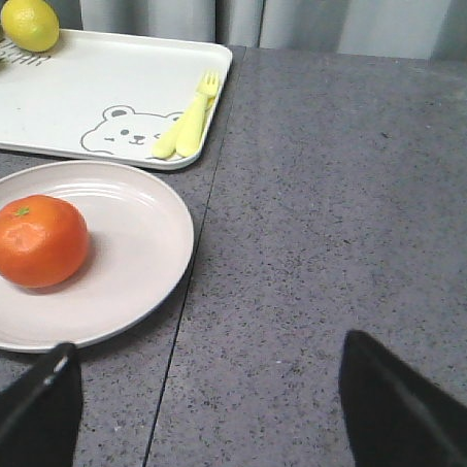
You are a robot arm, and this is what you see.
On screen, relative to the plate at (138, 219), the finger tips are lower.
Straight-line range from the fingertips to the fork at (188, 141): 414 mm.
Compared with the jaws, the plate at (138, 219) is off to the left.
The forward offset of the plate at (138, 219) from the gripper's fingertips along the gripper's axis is 319 mm.
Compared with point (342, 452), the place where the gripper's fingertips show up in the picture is higher.
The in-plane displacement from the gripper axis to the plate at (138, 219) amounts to 65 mm to the left and 70 mm down.
